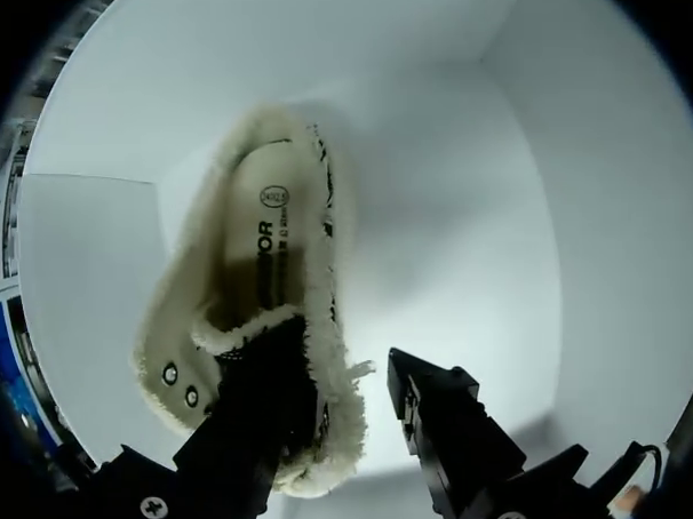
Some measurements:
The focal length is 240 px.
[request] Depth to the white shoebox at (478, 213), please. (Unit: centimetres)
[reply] Roughly 13.3 cm from the viewpoint.
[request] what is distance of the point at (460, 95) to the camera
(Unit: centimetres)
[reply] I'd estimate 12.5 cm.
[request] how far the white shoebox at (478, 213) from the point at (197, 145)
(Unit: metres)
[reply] Approximately 0.205 m.
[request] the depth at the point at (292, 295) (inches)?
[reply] That's 4.5 in.
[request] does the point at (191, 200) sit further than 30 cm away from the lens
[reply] No.
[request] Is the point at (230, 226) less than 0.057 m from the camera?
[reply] No.
